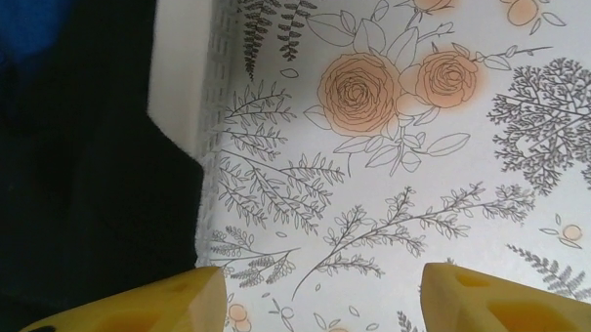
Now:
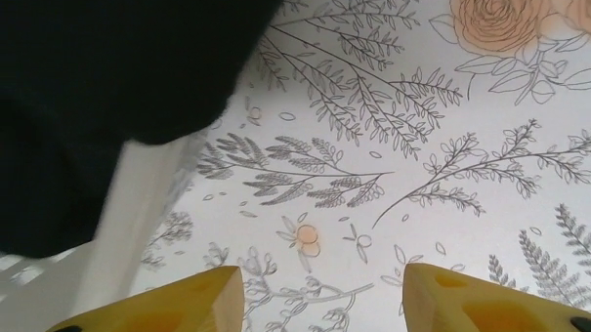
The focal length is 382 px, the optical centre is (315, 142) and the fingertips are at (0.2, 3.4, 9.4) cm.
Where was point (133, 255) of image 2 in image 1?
out of view
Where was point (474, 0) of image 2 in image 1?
[337, 90]
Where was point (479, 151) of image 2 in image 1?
[368, 220]
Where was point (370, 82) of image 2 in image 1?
[265, 172]
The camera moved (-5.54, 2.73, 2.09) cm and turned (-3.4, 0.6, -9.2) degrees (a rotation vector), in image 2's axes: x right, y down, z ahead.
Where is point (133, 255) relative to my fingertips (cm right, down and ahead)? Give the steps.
In image 1: out of view, so can't triangulate
Depth ≈ 9.8 cm
Right of the camera = (x - centre x) * depth / focal length = (133 - 315) * 9.8 / 382 = -4.7 cm
Down from the camera = (y - centre y) * depth / focal length = (255 - 142) * 9.8 / 382 = 2.9 cm
From the fingertips = (right, down, depth) - fingertips = (-4.7, 2.9, 9.8) - (0.2, 3.4, 9.4) = (-4.9, -0.5, 0.4) cm
Between the fingers? maybe
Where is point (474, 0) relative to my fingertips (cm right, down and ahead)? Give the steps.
In image 1: (337, 90)
Lens distortion: small
Without the rotation = (337, 90) rotated by (3.4, -0.6, 9.2) degrees = (343, 71)
Disparity in x = 343 - 474 = -131 px
Pixels from centre = 343 - 315 = 28 px
Depth = (focal length * move right - pixels from centre * move ahead) / disparity = (382 * (-5.54) - 28 * 2.09) / (-131) = (-2116.28 - 58.52) / (-131) = -2174.8 / (-131) = 16.6 cm
Right of the camera = (x - centre x) * depth / focal length = (474 - 315) * 16.6 / 382 = 6.9 cm
Down from the camera = (y - centre y) * depth / focal length = (0 - 142) * 16.6 / 382 = -6.2 cm
From the fingertips = (right, down, depth) - fingertips = (6.9, -6.2, 16.6) - (0.2, 3.4, 9.4) = (6.7, -9.6, 7.2) cm
Between the fingers? no
